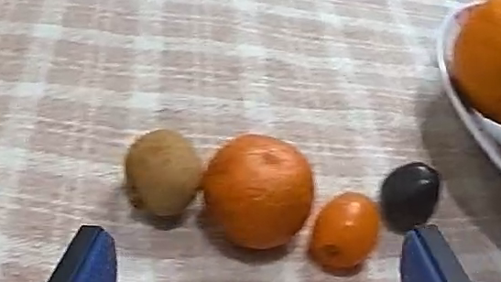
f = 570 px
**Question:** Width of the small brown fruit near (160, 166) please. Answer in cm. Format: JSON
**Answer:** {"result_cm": 2.7}

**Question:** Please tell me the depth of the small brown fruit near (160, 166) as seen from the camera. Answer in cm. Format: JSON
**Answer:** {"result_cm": 18.6}

